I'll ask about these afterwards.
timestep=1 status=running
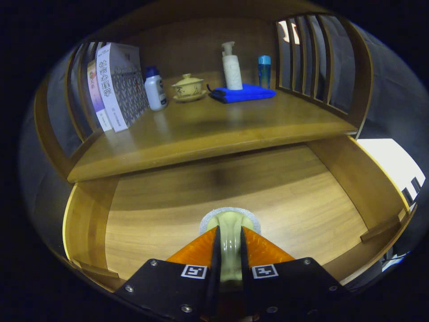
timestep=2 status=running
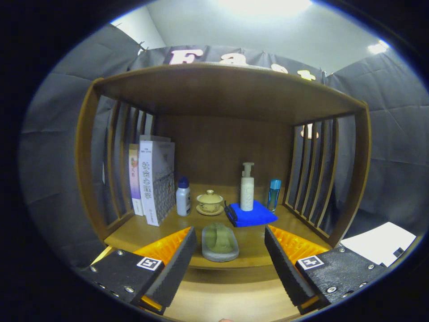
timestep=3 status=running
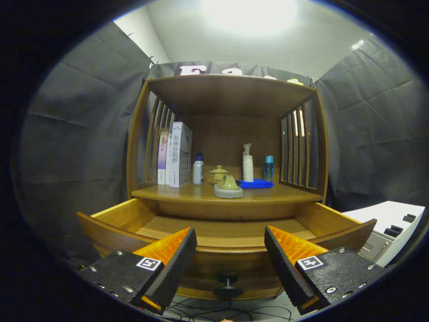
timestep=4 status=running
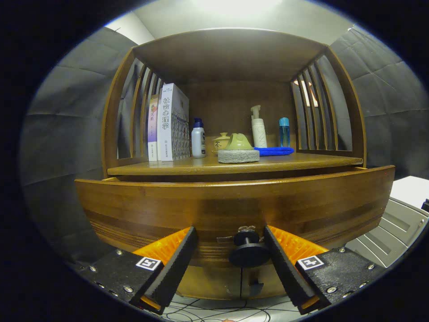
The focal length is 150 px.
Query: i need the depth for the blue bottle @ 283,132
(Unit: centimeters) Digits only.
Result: 44.4
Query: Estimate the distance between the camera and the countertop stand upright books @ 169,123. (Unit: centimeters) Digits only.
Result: 35.4
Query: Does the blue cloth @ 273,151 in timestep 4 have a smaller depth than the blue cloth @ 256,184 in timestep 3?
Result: yes
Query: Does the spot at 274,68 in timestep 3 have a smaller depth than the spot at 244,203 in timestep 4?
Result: no
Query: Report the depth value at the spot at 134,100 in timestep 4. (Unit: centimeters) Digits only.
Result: 32.4
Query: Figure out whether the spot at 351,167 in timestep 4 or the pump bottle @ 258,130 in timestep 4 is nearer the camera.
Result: spot at 351,167 in timestep 4
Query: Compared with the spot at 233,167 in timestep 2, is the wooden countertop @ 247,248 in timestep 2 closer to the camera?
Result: yes
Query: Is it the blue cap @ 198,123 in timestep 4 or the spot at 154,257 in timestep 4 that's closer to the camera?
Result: spot at 154,257 in timestep 4
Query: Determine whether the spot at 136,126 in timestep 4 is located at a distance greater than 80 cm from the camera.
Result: no
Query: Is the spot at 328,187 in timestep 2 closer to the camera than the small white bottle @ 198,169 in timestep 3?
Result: yes
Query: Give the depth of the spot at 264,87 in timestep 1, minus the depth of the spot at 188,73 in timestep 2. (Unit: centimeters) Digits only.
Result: 14.9
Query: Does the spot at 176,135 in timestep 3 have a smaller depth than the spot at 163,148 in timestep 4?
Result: no
